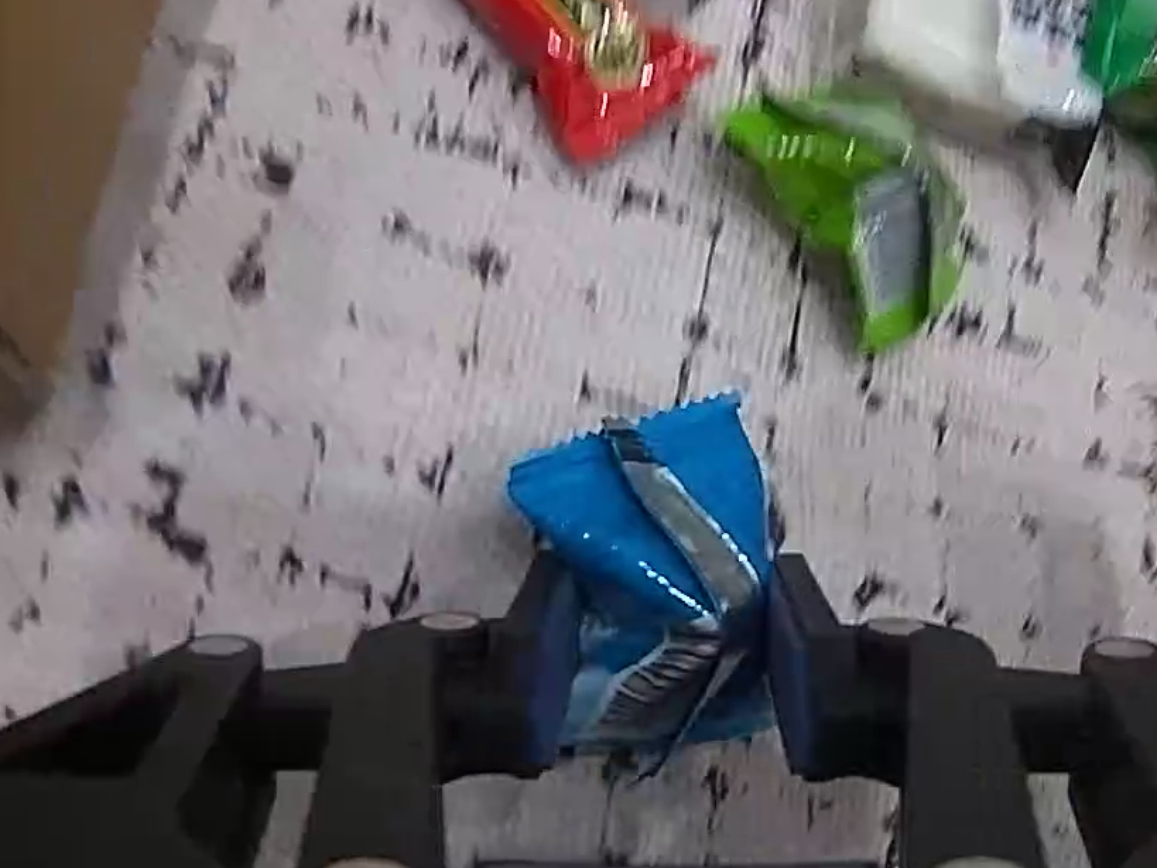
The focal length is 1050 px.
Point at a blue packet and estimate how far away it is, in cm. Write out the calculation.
Position in the image: (656, 518)
Edges: (622, 421), (688, 741)
Size in the image = sqrt((688 - 622)**2 + (741 - 421)**2) = 327 px
Physical size ~ 4.4 cm
Depth = focal length * physical size / size in the image = 1050 * 4.4 / 327 = 14.1 cm
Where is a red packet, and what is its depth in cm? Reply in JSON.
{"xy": [609, 71], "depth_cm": 18.8}
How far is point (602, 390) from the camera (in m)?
0.18
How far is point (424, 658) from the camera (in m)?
0.09
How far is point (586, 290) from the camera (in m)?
0.18
